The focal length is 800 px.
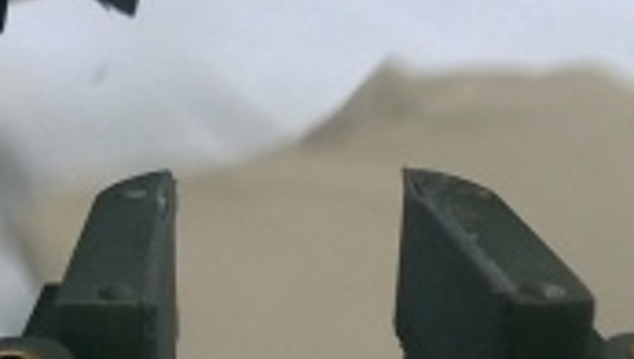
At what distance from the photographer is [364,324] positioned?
22.7 centimetres

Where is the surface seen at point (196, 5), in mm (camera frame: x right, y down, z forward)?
(-73, -102, 478)

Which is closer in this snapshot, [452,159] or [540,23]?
[452,159]

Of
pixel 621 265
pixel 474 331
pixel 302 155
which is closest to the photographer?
pixel 474 331

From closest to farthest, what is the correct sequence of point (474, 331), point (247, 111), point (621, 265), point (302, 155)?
point (474, 331) → point (621, 265) → point (302, 155) → point (247, 111)

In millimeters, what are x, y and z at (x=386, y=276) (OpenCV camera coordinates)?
(21, 30, 244)

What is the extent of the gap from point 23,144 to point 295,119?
124 mm

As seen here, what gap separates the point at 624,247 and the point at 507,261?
0.183 m

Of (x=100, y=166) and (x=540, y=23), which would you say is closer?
(x=100, y=166)

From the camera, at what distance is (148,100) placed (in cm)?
38.2

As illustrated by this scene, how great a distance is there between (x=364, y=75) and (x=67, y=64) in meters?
0.160

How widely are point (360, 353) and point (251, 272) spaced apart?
4.7 cm

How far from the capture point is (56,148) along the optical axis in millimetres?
349

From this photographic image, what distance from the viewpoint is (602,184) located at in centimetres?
27.2

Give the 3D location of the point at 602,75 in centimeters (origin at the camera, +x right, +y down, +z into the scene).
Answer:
(10.7, -3.9, 31.9)

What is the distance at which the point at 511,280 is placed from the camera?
0.078 m

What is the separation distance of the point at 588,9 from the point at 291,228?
249 millimetres

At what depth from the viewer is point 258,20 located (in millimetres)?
455

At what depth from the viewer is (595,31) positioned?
41.2 cm

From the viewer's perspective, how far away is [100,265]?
3.22 inches

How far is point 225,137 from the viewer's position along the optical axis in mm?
347

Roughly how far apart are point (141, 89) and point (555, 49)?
200 millimetres

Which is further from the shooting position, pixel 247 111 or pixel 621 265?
pixel 247 111
